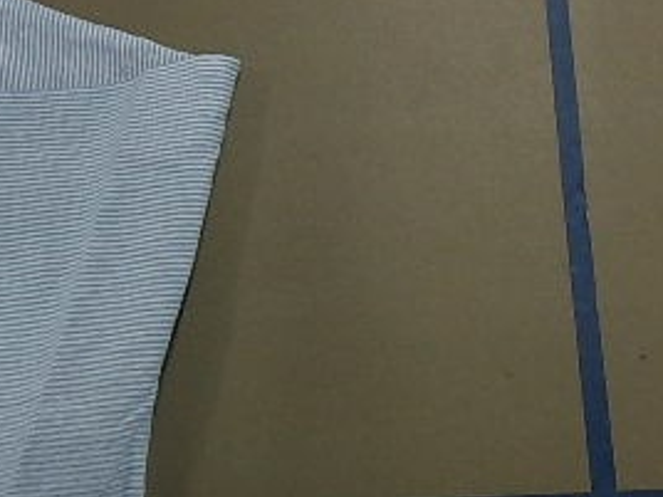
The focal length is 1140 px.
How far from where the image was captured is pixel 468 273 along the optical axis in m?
0.474

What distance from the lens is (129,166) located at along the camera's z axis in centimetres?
49.2

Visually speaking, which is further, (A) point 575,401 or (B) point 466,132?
(B) point 466,132

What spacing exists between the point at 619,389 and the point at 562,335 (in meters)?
0.031

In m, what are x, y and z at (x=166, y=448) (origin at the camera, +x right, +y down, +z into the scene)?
(-0.065, 0.079, 0.461)

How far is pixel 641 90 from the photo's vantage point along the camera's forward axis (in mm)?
492

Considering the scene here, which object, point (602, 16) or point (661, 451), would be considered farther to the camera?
point (602, 16)

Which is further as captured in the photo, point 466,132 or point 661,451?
point 466,132

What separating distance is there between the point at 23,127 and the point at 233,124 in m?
0.091

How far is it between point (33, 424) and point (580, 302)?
0.224m

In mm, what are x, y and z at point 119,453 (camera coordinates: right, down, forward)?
(-81, 79, 447)

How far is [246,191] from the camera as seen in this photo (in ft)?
1.600

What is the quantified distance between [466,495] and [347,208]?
0.414ft

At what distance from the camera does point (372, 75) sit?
0.499 m

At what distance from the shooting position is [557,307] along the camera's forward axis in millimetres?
468

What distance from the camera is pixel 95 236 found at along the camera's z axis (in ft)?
1.589

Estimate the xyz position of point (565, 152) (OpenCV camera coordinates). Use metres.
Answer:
(0.100, -0.041, 0.486)

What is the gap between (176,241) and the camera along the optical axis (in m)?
0.475

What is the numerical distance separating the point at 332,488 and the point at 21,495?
0.392 ft

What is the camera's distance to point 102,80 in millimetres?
504

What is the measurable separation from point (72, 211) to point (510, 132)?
190 mm
